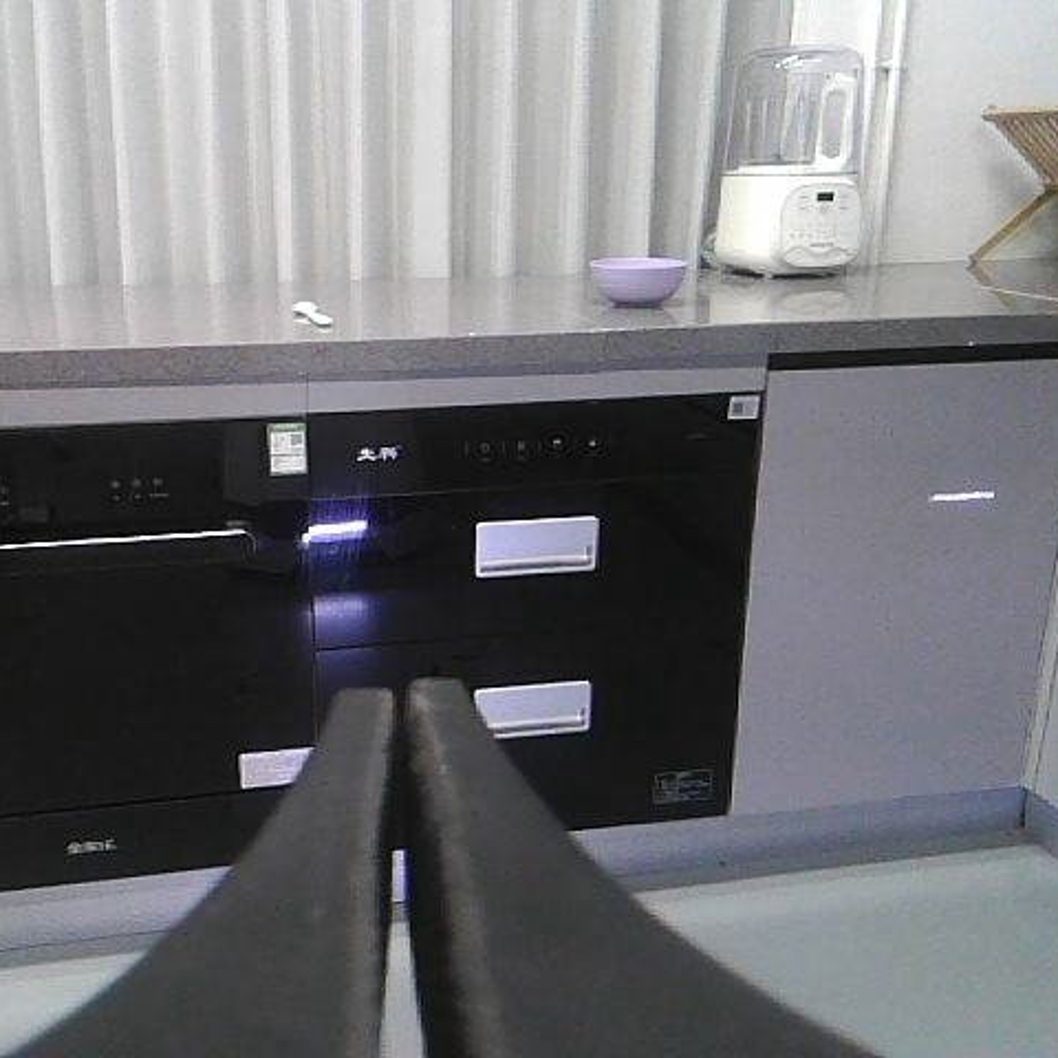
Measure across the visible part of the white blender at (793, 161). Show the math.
Real span ≈ 21.9 cm
Endpoints: (723, 159), (858, 163)
Span in pixels = √((858 - 723)² + (163 - 159)²) = 135 px
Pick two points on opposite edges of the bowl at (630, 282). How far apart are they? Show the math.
Real span ≈ 11.3 cm
Endpoints: (596, 282), (682, 282)
Span in pixels = 682 - 596 = 86 px
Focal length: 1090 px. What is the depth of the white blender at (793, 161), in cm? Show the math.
Depth = focal length × real span / span in pixels = 1090 × 21.9 / 135 = 176.8 cm
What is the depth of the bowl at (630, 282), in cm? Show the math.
Depth = focal length × real span / span in pixels = 1090 × 11.3 / 86 = 143.2 cm
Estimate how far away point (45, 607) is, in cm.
130.1
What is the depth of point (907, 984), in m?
1.384
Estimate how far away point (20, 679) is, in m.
1.322
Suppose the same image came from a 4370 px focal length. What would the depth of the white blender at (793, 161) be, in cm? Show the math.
Depth = focal length × real span / span in pixels = 4370 × 21.9 / 135 = 708.9 cm
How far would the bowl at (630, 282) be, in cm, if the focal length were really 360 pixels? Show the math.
Depth = focal length × real span / span in pixels = 360 × 11.3 / 86 = 47.3 cm
